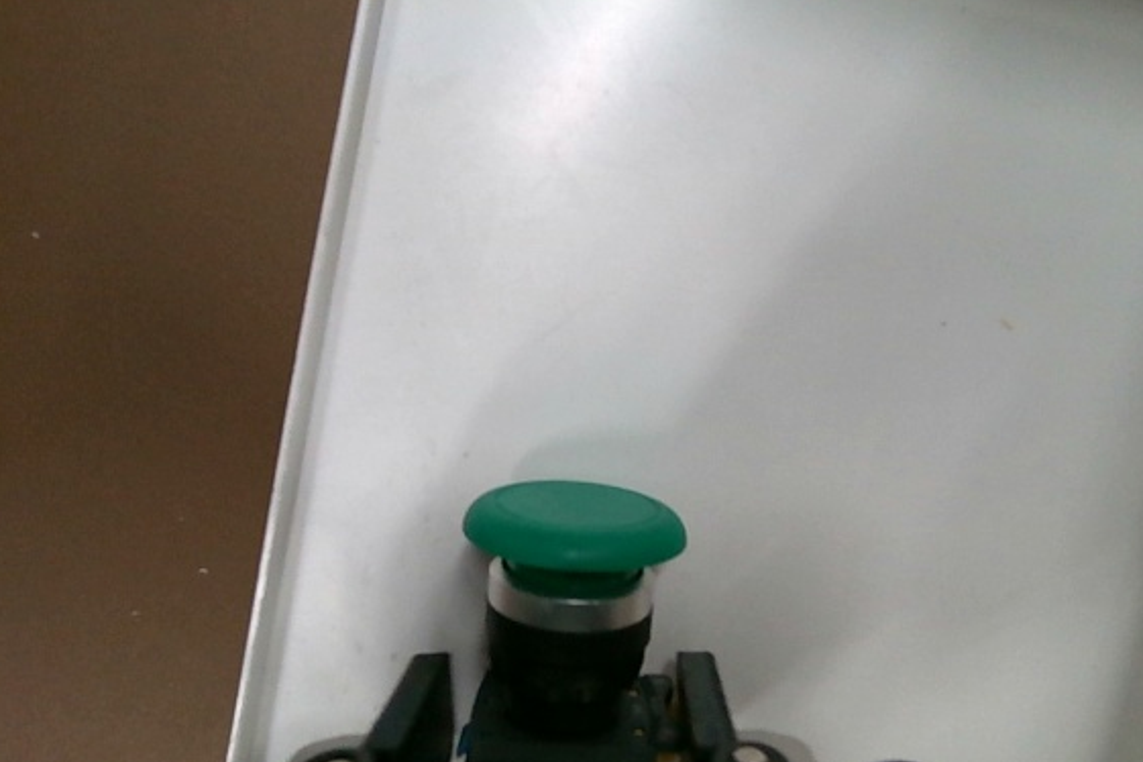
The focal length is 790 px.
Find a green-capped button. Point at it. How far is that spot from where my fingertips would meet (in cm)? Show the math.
Where the fingertips would meet: pixel (562, 691), depth ≈ 16.4 cm
Green-capped button: pixel (553, 524), depth ≈ 12.8 cm
Ahead = object depth - fingertip depth = 12.8 - 16.4 = -3.6 cm
Right of the fingertips ≈ 0.1 cm
Down from the fingertips ≈ -4.0 cm
Straight-line distance = sqrt(ahead^2 + right^2 + down^2) = sqrt((-3.6)^2 + 0.1^2 + (-4.0)^2) = 5.4 cm
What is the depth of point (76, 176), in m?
0.221
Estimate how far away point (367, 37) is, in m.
0.144
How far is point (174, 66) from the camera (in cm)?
21.9
